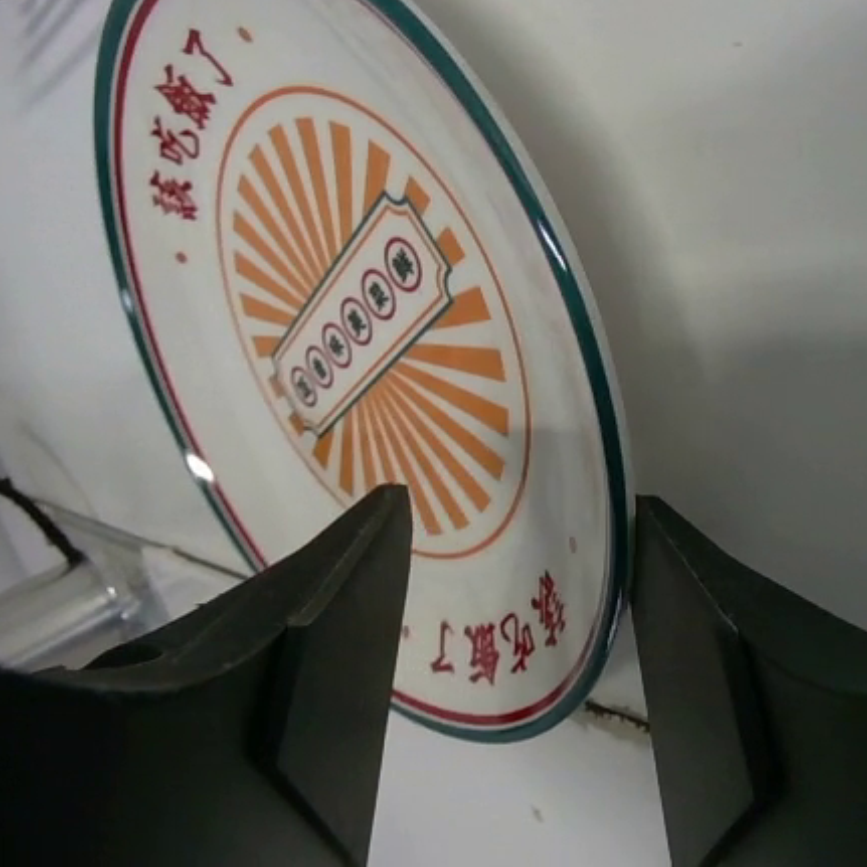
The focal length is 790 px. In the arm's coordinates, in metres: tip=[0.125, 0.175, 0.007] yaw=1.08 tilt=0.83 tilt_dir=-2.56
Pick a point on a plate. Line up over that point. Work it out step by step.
Plate: at (355, 292)
Going straight down, the gripper lands at: (539, 492)
Error right in the image: about -0.056 m
Error up in the image: about 0.027 m
Image right, in the arm's axes = (cos(yaw), sin(yaw)) = (cos(1.08), sin(1.08)) = (0.471, 0.882)
Image up, in the arm's axes = (-sin(yaw), cos(yaw)) = (-0.882, 0.471)
Move = error right * image right + error up * image up = -0.056 * (0.471, 0.882) + 0.027 * (-0.882, 0.471) = (-0.050, -0.037) m
New position = tip + move = (0.125, 0.175) + (-0.050, -0.037) = (0.075, 0.138) m
Distance to move = sqrt((-0.050)^2 + (-0.037)^2) = 0.062 m
Lined up already (within 0.02 m)? 0.062 >= 0.02, so no
